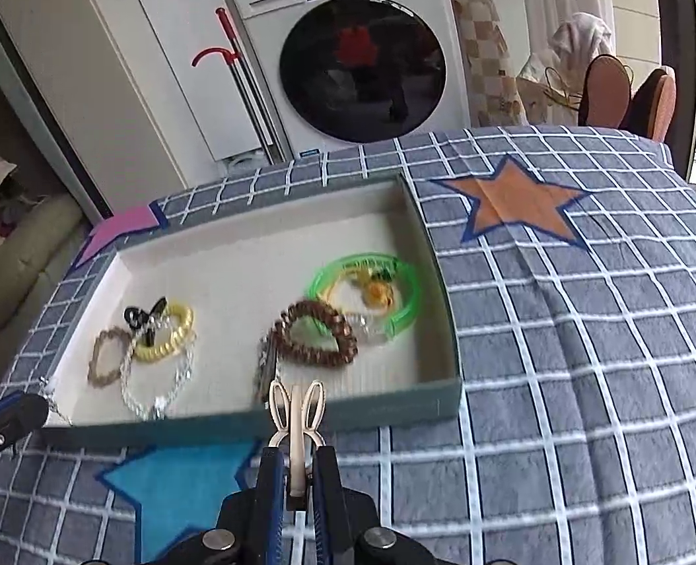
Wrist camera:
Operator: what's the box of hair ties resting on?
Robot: It's on a table covered with a grey-blue checked cloth with big coloured stars.
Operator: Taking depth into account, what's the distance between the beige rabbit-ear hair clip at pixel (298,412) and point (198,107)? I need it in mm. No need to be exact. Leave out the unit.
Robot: 1330
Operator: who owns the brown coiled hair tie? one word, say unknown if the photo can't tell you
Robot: Unknown
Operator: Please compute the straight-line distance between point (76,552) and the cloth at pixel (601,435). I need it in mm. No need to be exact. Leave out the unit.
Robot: 320
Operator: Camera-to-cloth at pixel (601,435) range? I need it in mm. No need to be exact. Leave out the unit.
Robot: 175
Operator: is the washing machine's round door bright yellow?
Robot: No, the round door is dark, nearly black.
